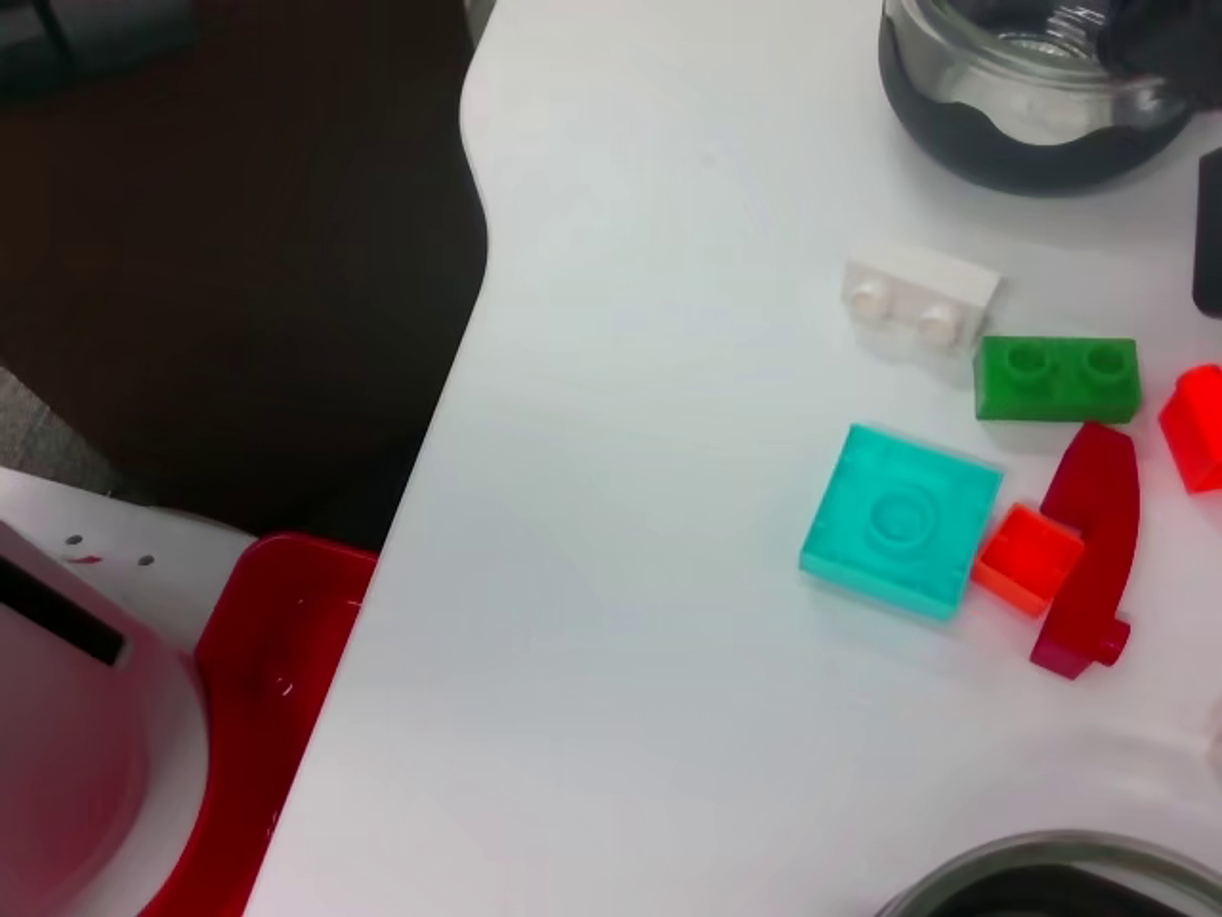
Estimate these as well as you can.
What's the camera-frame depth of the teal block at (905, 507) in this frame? 23.2 cm
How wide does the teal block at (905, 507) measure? 3.0 cm
